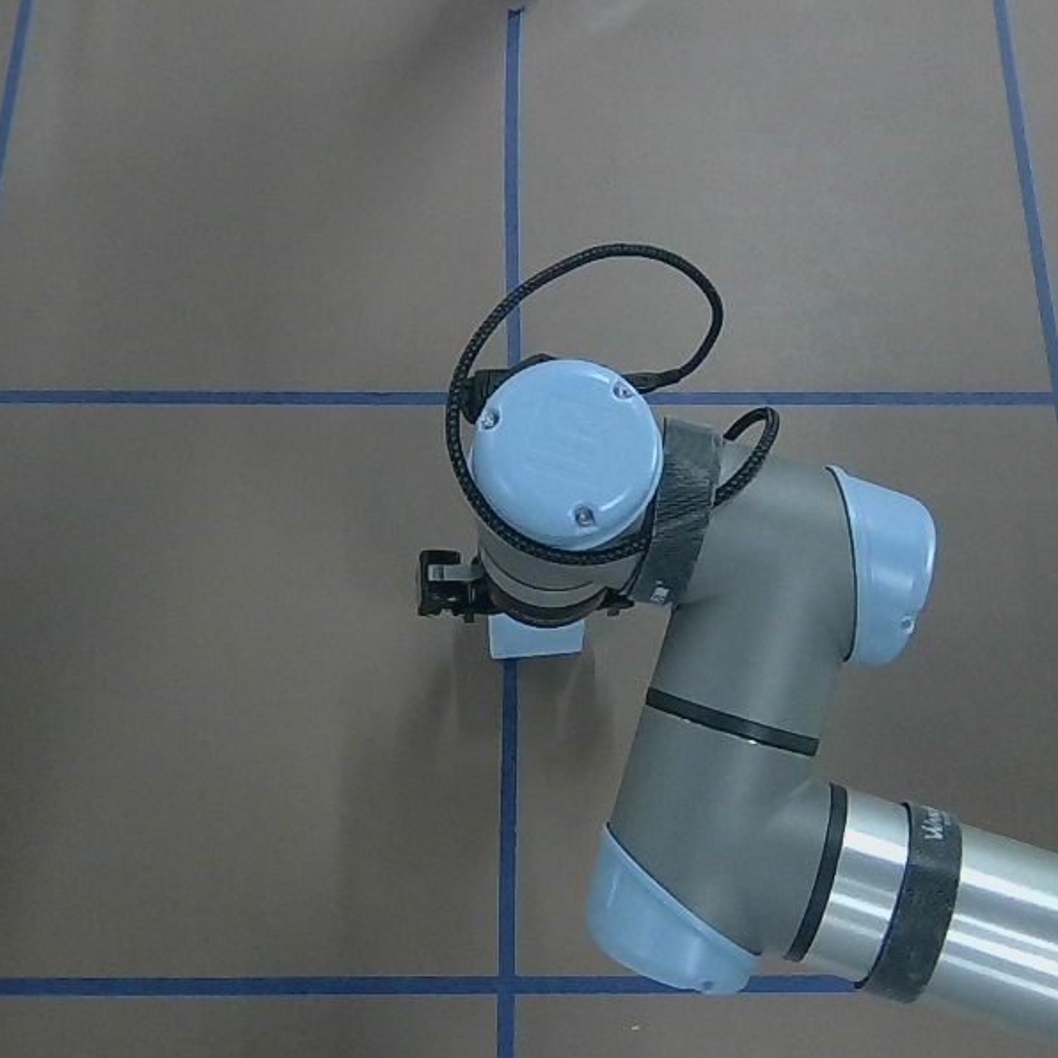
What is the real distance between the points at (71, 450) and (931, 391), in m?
0.621
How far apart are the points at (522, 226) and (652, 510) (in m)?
0.526
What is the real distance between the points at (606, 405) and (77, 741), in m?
0.499
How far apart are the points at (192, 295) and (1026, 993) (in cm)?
73.2
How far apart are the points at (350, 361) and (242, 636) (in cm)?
21.9
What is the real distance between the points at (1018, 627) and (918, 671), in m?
0.080
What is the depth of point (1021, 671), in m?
0.829
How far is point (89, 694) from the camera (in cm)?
81.9
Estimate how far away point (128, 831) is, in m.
0.790
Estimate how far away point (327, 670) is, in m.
0.827
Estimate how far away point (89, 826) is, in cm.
79.0
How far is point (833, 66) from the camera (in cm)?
101.6
